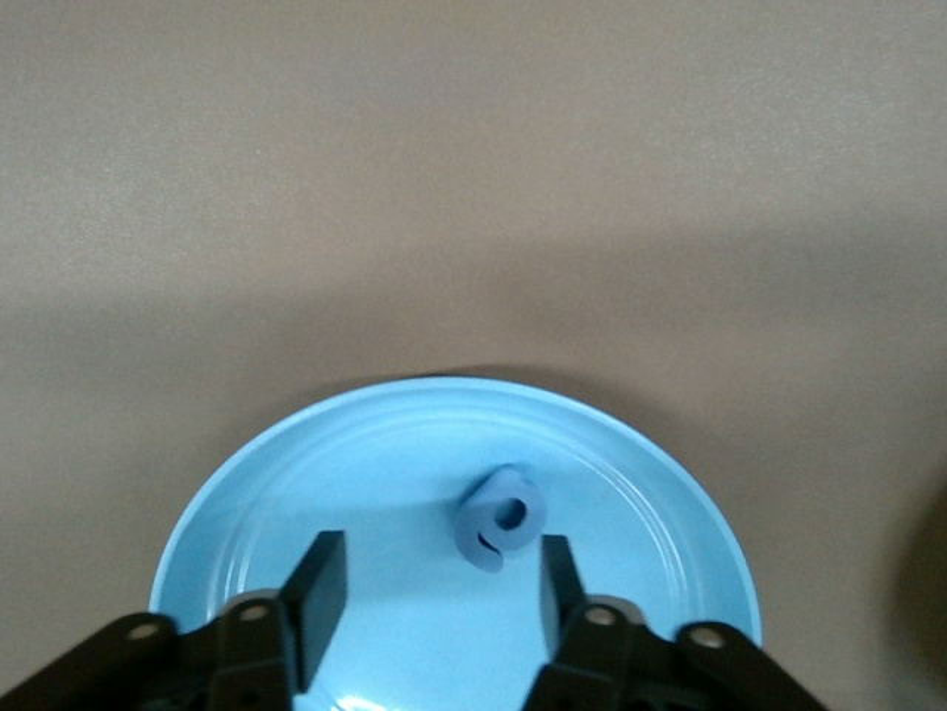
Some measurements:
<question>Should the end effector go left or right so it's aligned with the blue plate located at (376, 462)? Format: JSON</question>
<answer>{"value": "left"}</answer>
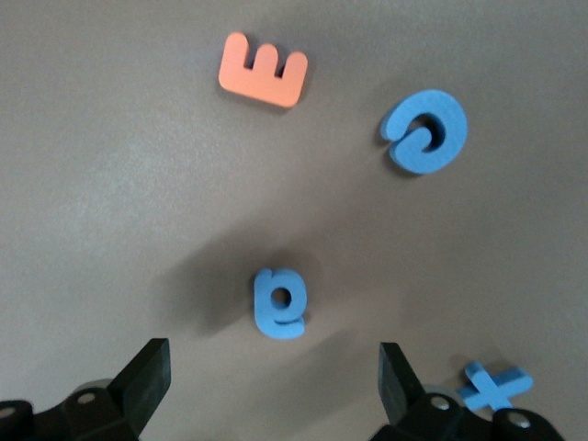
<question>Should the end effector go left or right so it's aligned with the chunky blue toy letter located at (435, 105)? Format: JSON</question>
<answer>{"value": "right"}</answer>
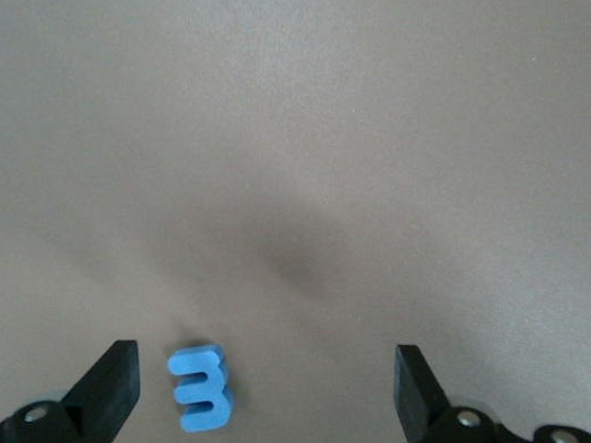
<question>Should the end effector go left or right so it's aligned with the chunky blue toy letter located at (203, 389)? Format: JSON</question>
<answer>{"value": "left"}</answer>
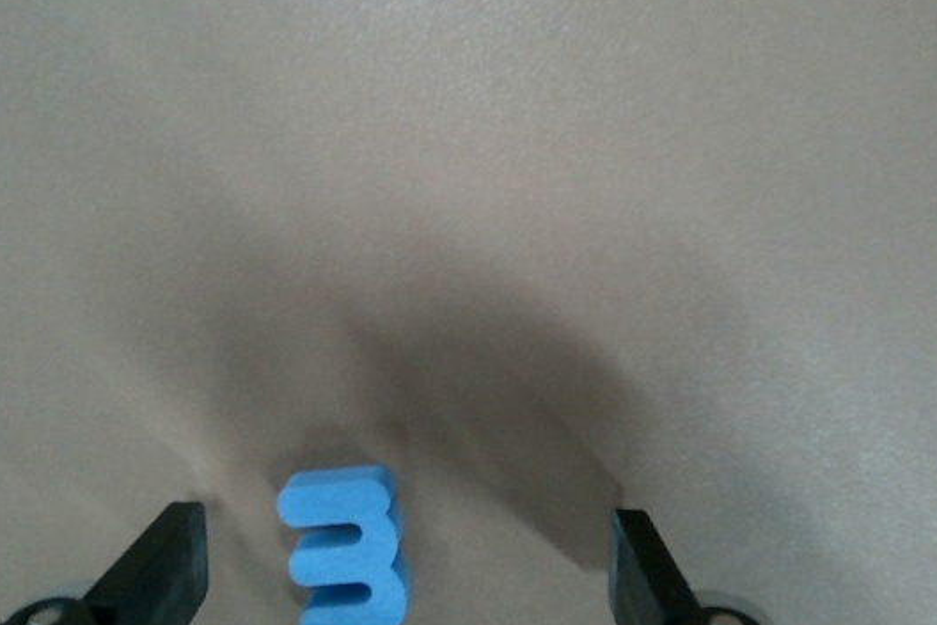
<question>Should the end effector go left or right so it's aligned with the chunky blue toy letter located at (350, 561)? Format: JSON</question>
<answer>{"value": "left"}</answer>
